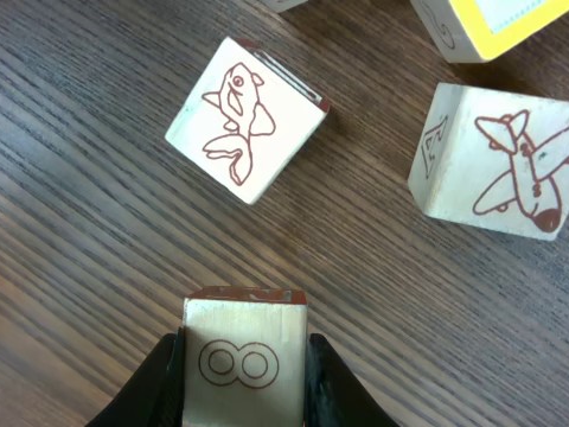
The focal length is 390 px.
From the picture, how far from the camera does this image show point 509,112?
84 millimetres

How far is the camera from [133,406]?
5.9 cm

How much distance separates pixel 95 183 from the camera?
0.452ft

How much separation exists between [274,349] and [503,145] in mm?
66

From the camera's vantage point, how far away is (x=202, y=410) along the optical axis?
8.5cm

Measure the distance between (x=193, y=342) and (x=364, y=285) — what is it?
0.231ft

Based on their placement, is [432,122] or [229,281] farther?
[229,281]

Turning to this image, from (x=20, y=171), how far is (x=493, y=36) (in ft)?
0.52

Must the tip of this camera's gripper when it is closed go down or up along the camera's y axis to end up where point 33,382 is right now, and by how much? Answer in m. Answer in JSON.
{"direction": "down", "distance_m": 0.052}

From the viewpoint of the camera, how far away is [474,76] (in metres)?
0.11

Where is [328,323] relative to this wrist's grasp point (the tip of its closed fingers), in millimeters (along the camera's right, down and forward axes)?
(26, 6, 51)

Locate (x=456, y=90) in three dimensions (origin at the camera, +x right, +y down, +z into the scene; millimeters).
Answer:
(38, -28, 90)

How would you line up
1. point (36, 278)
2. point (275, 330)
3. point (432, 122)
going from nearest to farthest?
point (275, 330)
point (432, 122)
point (36, 278)

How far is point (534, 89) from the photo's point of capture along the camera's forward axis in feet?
0.36

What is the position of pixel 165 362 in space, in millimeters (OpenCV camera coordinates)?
(-24, 30, 75)

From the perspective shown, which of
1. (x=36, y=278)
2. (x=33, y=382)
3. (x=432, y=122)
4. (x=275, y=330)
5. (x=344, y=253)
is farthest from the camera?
(x=33, y=382)

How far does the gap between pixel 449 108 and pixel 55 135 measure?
0.423 ft

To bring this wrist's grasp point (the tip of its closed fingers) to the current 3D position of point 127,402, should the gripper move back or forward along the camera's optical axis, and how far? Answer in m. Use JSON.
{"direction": "back", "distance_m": 0.035}

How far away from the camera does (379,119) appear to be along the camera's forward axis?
0.383ft

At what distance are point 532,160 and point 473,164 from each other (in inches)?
0.45

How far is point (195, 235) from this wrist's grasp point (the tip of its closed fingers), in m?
0.06

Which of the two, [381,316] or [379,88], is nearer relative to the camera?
[379,88]

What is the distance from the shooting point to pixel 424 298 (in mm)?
136

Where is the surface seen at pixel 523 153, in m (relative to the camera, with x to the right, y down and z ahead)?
(0.051, -0.013, 0.087)

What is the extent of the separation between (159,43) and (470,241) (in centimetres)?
11.6

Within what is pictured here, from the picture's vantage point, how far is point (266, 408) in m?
0.09

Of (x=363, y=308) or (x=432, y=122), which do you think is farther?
(x=363, y=308)
